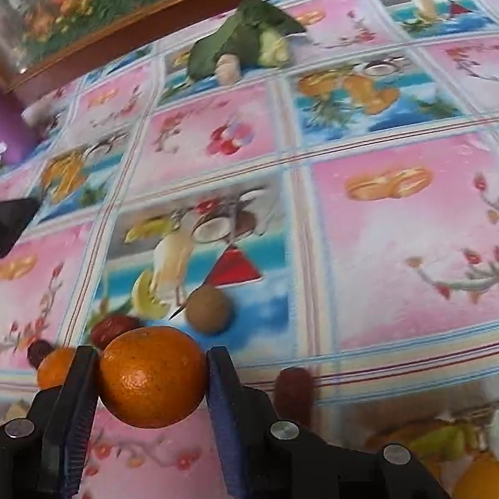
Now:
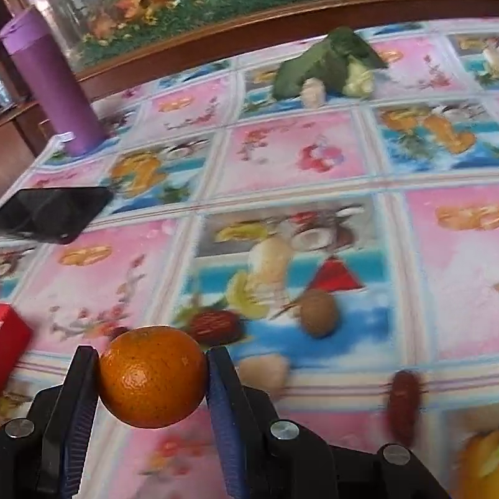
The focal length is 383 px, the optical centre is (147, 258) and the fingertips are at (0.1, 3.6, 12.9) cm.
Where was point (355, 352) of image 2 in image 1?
[249, 347]
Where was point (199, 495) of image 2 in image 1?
[107, 495]
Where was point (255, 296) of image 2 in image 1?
[156, 296]
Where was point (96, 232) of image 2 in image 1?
[24, 243]
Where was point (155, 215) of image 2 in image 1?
[74, 220]
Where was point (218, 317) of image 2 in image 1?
[113, 322]
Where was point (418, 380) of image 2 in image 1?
[312, 374]
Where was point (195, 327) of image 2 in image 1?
[94, 333]
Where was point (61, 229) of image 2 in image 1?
out of view
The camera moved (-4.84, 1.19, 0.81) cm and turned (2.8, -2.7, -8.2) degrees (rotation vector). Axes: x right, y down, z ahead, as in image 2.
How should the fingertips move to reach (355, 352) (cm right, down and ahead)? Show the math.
Same point in image 1: (249, 347)
Lens distortion: too large to triangulate
Estimated depth: about 15.4 cm
Right of the camera: about 9.6 cm
Down from the camera: about 4.3 cm
From the fingertips = (right, down, depth) - fingertips = (9.6, 4.3, 15.4) - (0.1, 3.6, 12.9) = (9.5, 0.7, 2.5) cm
Would closing now pinch that exact spot? no
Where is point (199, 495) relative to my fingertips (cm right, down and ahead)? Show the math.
Same point in image 1: (107, 495)
Lens distortion: too large to triangulate
Estimated depth: about 13.7 cm
Right of the camera: about 2.2 cm
Down from the camera: about 9.9 cm
From the fingertips = (right, down, depth) - fingertips = (2.2, 9.9, 13.7) - (0.1, 3.6, 12.9) = (2.1, 6.3, 0.8) cm
Would closing now pinch that exact spot? no
